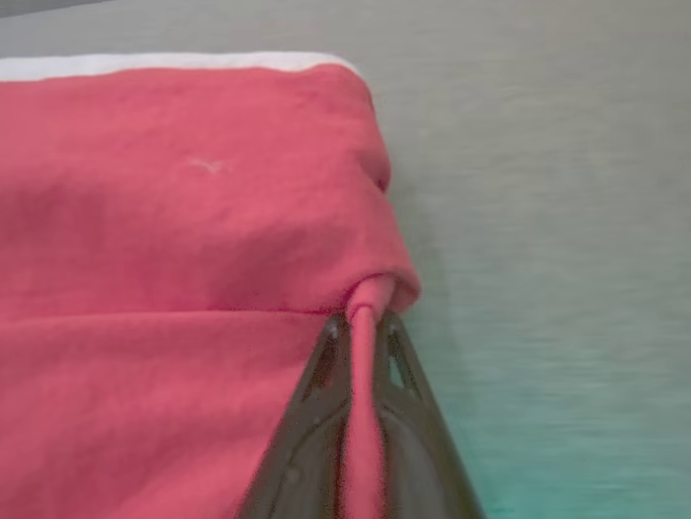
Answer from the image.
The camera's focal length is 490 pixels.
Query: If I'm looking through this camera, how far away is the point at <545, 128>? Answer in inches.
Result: 6.5 inches
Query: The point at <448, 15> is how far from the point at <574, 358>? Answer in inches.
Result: 6.6 inches
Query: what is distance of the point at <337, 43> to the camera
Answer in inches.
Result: 8.4 inches
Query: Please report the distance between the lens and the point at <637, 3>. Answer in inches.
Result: 8.3 inches
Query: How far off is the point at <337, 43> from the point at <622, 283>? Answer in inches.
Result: 6.0 inches
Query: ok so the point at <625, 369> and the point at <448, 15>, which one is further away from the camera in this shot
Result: the point at <448, 15>
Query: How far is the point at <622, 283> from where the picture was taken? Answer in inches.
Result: 5.0 inches
